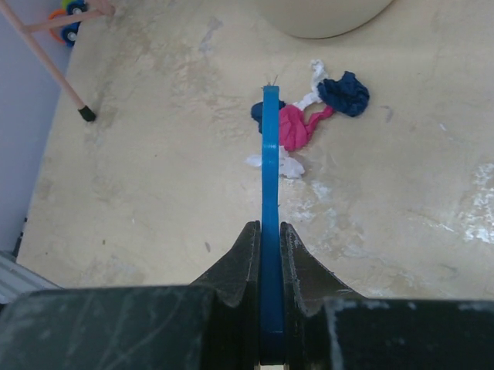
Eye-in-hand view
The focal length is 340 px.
**Question:** I'm about to grab the dark blue scrap seen at [344, 92]. How wide is it (cm)? No need to be exact. Just the number.
**Answer:** 4

**Question:** What's the straight distance from the tall beige bucket seen at [306, 18] over to the dark blue scrap seen at [344, 92] (cm)? No need to be exact. Just the number.
**Answer:** 12

